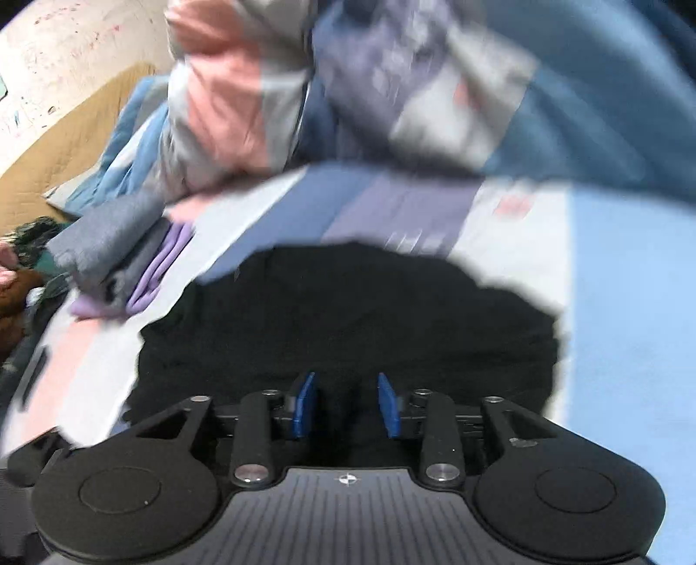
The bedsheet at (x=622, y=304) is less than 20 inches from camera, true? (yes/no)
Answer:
yes
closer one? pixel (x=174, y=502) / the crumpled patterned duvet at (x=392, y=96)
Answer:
Pixel (x=174, y=502) is closer.
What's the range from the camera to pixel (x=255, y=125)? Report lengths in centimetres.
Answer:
The camera is 42.1 centimetres from pixel (x=255, y=125).
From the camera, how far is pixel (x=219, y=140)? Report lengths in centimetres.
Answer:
The depth is 42.9 centimetres.
